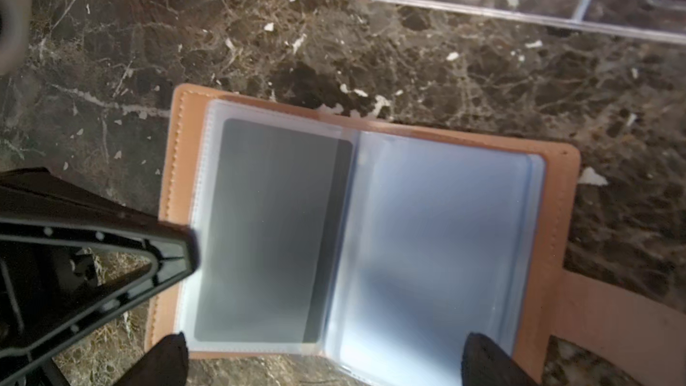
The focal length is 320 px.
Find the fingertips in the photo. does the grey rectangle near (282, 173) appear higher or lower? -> In the photo, the grey rectangle near (282, 173) appears higher than the fingertips.
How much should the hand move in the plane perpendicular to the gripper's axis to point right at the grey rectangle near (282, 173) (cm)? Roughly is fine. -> You'd go 2 centimeters left and 3 centimeters up.
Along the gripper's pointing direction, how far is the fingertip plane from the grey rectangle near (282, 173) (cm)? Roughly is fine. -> Around 5 centimeters to go.
